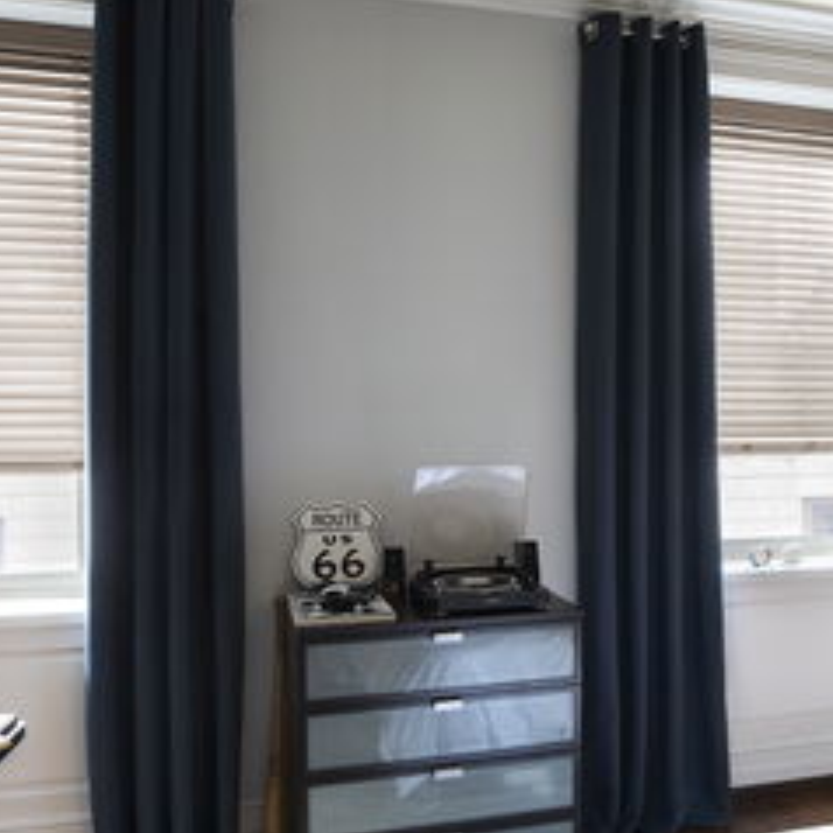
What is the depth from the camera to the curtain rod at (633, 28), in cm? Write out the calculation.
Edges: (579, 32), (703, 32)
Physical span across the view: about 38.1 cm
Span in pixels = 703 - 579 = 124 px
Focal length: about 900 px
Distance from the camera = focal length * physical span / span in pixels = 900 * 38.1 / 124 = 276.5 cm
